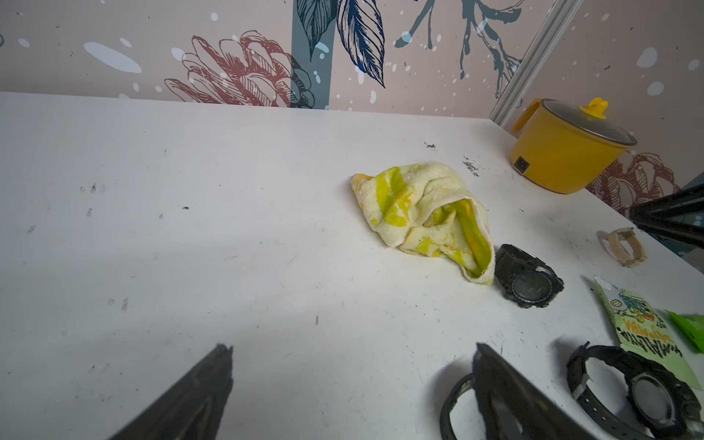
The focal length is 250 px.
hand lateral shift for the yellow towel at <421, 209>: right 0.091 meters
the yellow towel at <421, 209> forward offset from fingertips along the tool axis: 0.222 meters
